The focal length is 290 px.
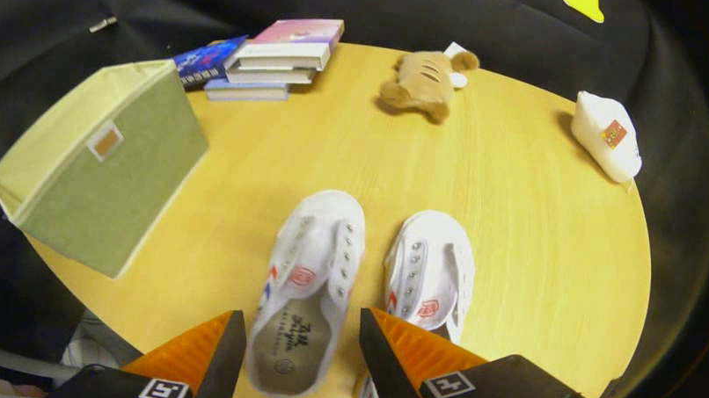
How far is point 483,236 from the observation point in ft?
1.033

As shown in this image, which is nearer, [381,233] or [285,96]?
[381,233]

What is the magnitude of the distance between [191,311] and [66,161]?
223 millimetres

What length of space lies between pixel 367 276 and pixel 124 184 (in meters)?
0.296

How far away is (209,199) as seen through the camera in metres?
0.345

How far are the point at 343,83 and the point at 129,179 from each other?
413 mm

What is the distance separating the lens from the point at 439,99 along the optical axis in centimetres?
41.9

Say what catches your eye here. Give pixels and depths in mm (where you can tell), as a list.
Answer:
- worktop [550,258]
- green fabric storage box [105,175]: 219 mm
- white pouch [605,135]
- brown plush toy [425,85]: 417 mm

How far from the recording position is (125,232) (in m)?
0.270

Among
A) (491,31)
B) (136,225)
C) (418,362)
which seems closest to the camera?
(418,362)

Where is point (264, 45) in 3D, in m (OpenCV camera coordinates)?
(-0.149, -0.320, 0.432)

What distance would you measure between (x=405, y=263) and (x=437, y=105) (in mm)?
300

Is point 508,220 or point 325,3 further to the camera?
point 325,3

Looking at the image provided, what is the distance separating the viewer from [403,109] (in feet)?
1.511

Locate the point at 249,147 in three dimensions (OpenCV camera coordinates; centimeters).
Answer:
(-15.4, -8.9, 40.2)

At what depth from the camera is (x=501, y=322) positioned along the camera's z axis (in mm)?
249

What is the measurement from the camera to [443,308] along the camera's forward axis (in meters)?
0.205

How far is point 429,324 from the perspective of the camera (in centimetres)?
19.9
